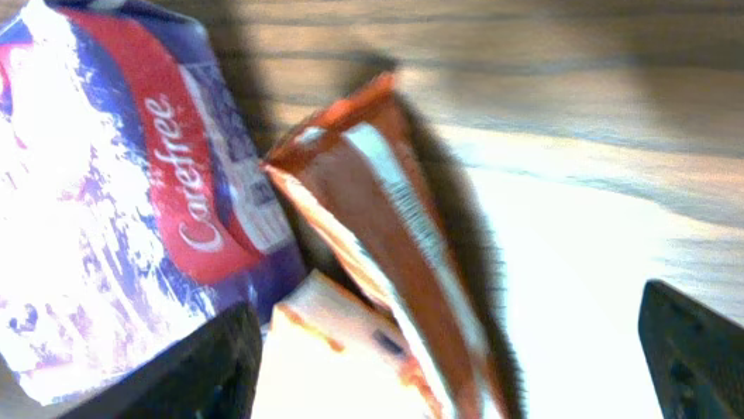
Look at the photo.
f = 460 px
Is the gripper pointing at the red-orange packet tightly enough, meaning within 1 centimetre? Yes or no?

No

Compute the distance along the gripper's forward axis from the finger tips to the red-orange packet. Measure in cm.

About 5.3 centimetres

